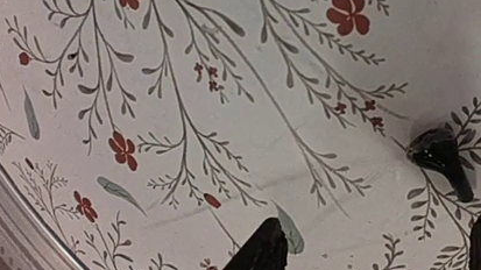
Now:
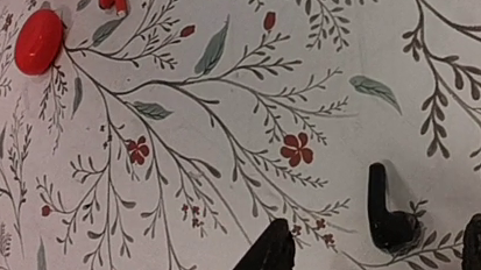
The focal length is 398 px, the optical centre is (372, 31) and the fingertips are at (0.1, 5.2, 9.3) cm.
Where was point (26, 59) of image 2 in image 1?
out of view
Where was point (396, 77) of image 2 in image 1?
out of view
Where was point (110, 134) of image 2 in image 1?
out of view
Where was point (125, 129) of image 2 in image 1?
out of view
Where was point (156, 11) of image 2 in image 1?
out of view
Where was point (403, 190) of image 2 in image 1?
[469, 84]
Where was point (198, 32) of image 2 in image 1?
out of view
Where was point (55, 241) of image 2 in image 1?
[41, 93]
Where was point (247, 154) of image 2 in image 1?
[281, 10]
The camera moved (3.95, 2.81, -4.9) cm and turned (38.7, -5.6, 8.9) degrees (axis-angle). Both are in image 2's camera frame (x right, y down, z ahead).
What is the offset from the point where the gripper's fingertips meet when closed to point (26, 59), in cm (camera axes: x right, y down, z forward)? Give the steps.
Same point in image 1: out of view, so can't triangulate
Depth ≈ 19.8 cm
Right of the camera ≈ -23.5 cm
Down from the camera ≈ 1.9 cm
From the fingertips = (right, down, depth) − fingertips = (-23.5, 1.9, 19.8) − (0.1, 5.2, 9.3) = (-23.6, -3.3, 10.5) cm
Between the fingers? no
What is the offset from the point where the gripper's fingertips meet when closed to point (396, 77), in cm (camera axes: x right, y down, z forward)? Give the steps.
Same point in image 1: out of view, so can't triangulate
Depth ≈ 15.5 cm
Right of the camera = (x − centre x) × depth / focal length = (396 − 372) × 15.5 / 398 = 0.9 cm
Down from the camera = (y − centre y) × depth / focal length = (77 − 31) × 15.5 / 398 = 1.8 cm
From the fingertips = (right, down, depth) − fingertips = (0.9, 1.8, 15.5) − (0.1, 5.2, 9.3) = (0.8, -3.4, 6.2) cm
Between the fingers? no
